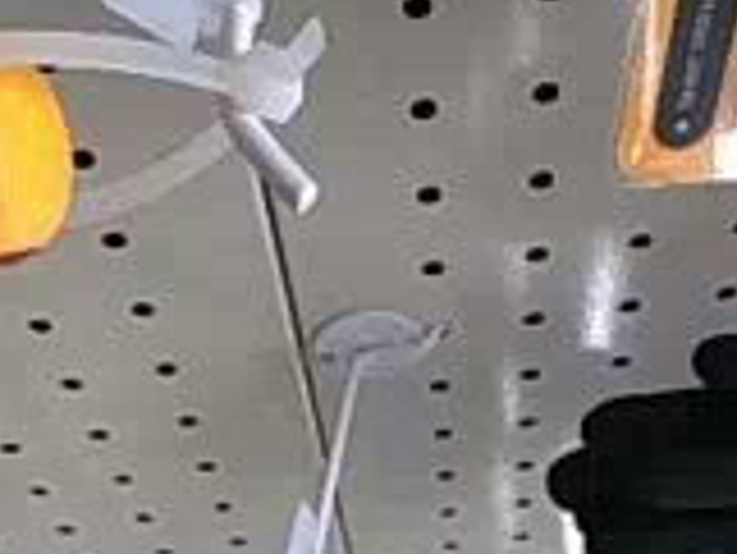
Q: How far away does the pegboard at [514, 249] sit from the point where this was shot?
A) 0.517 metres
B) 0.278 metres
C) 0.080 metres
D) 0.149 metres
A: B) 0.278 metres
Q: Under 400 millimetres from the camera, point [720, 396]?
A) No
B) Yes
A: B) Yes
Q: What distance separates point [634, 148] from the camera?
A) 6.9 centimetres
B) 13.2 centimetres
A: B) 13.2 centimetres
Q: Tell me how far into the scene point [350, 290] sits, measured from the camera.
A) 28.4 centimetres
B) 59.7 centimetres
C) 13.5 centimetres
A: A) 28.4 centimetres
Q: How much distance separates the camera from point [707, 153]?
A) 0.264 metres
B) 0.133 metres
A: B) 0.133 metres
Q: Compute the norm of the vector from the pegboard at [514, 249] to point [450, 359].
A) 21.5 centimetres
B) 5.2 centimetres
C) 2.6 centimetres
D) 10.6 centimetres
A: B) 5.2 centimetres
